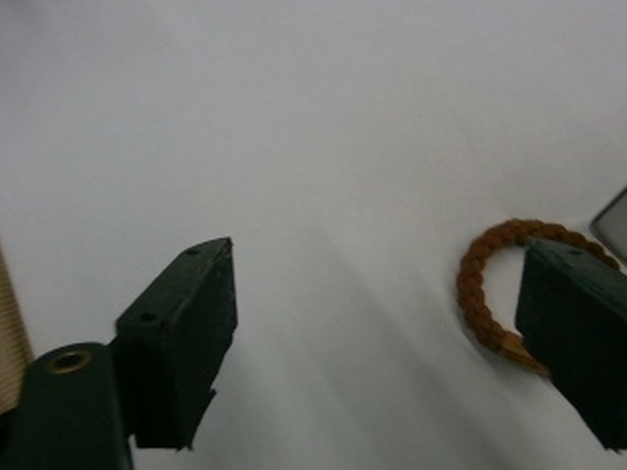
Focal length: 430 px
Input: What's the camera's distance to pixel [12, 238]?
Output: 15.9 centimetres
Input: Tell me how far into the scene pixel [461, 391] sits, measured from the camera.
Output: 12.3 centimetres
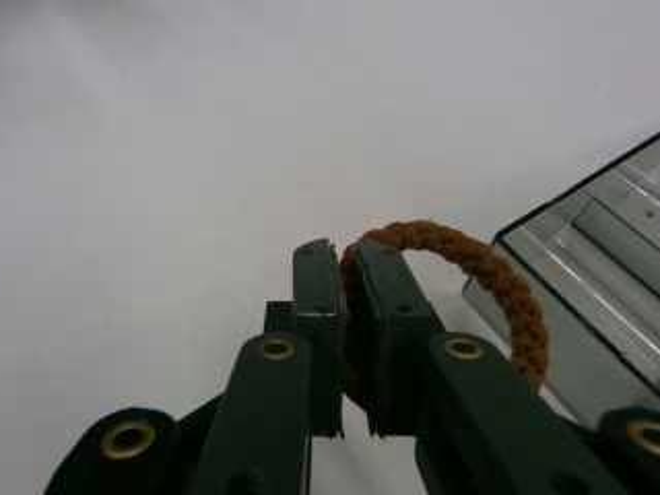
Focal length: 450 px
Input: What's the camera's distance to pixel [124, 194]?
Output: 18.6 centimetres
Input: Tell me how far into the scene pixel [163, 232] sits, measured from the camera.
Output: 17.6 centimetres
